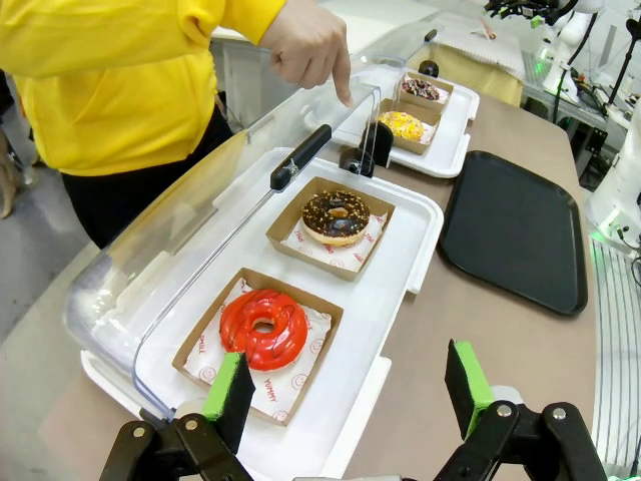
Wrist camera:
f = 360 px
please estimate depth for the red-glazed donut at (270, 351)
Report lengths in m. 0.345 m
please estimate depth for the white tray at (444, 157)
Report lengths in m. 0.656 m
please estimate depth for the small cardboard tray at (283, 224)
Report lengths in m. 0.481 m
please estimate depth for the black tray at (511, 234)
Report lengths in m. 0.540 m
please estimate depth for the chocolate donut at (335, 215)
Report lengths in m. 0.491 m
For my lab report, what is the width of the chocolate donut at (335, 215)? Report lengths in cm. 9.0 cm
